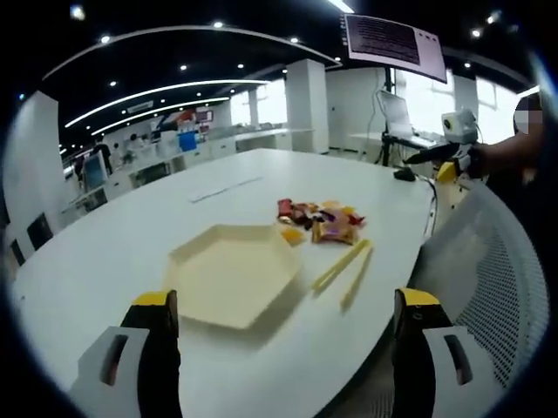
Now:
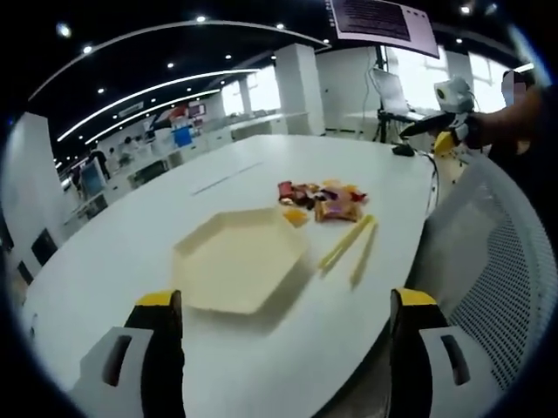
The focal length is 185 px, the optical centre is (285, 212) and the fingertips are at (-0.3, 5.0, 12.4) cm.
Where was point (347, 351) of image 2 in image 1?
[337, 367]
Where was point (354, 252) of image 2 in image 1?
[347, 275]
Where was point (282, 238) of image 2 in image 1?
[277, 256]
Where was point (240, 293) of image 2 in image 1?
[233, 307]
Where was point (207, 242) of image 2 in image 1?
[203, 253]
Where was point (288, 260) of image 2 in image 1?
[281, 279]
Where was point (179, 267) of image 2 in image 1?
[173, 275]
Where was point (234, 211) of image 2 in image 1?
[232, 224]
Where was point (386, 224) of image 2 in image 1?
[382, 249]
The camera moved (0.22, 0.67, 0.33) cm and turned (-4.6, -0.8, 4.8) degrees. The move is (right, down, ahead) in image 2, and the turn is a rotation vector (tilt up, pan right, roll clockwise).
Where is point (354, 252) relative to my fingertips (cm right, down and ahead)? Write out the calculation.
Same point in image 1: (347, 275)
Lens distortion: small
Without the rotation = (347, 275) rotated by (4.6, 0.8, -4.8) degrees = (353, 254)
Disparity in y = 254 - 252 = 2 px, too small to triangulate
Depth by eye ≈ 25.3 cm
Right of the camera ≈ 10.0 cm
Down from the camera ≈ 5.8 cm
Offset = (right, down, depth) - fingertips = (10.0, 5.8, 25.3) - (-0.3, 5.0, 12.4) = (10.3, 0.8, 12.9) cm
Between the fingers? no
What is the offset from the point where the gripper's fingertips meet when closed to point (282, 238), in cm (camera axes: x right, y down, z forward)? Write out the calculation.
Same point in image 1: (277, 256)
Lens distortion: small
Without the rotation = (277, 256) rotated by (4.6, 0.8, -4.8) degrees = (283, 241)
Disparity in y = 241 - 238 = 3 px, too small to triangulate
Depth by eye ≈ 29.2 cm
Right of the camera = (x - centre x) × depth / focal length = (282 - 285) × 29.2 / 185 = -0.5 cm
Down from the camera = (y - centre y) × depth / focal length = (238 - 212) × 29.2 / 185 = 4.1 cm
Offset = (right, down, depth) - fingertips = (-0.5, 4.1, 29.2) - (-0.3, 5.0, 12.4) = (-0.2, -0.9, 16.8) cm
Between the fingers? no
